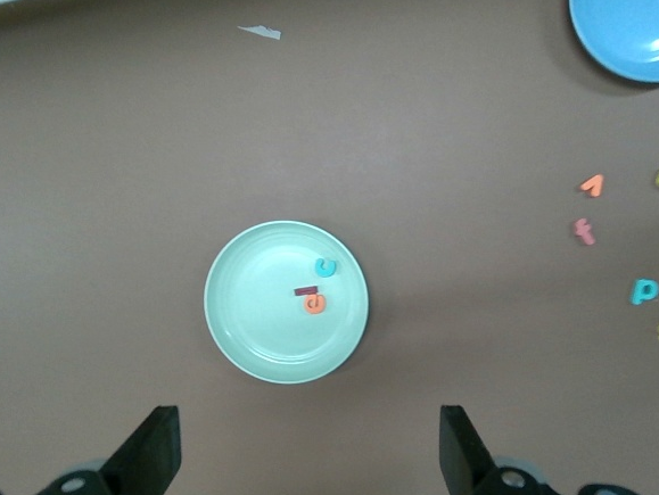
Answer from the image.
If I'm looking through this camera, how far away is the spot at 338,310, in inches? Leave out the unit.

21.3

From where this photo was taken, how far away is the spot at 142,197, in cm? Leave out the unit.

55.9

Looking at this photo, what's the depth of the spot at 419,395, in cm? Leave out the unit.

54.8

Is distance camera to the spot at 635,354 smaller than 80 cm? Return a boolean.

True

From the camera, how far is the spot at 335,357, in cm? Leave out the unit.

53.4

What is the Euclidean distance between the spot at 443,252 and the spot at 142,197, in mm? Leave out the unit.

381

